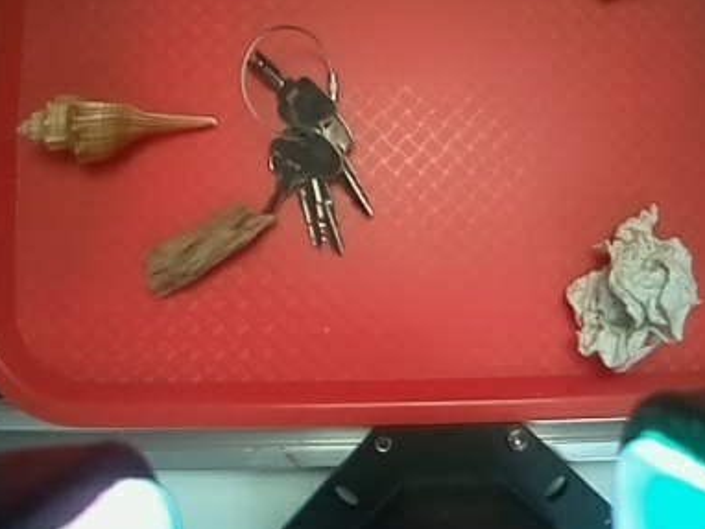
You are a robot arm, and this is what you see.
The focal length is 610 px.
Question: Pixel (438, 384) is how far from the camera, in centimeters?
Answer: It's roughly 27.8 cm from the lens.

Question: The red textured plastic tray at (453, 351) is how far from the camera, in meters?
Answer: I'd estimate 0.282 m.

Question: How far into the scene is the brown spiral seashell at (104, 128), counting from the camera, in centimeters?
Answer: Roughly 28.3 cm.

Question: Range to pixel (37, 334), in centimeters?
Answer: Around 29.3 cm.

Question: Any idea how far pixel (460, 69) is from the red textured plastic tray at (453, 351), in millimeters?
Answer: It's about 135 mm.

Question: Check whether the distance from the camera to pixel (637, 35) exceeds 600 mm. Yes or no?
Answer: no

